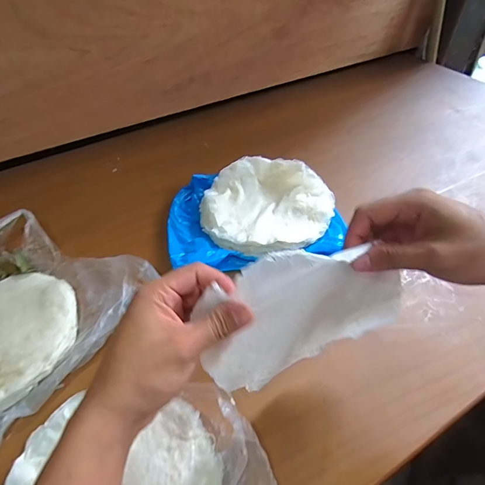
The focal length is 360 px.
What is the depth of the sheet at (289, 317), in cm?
32.9
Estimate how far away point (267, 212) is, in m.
0.565
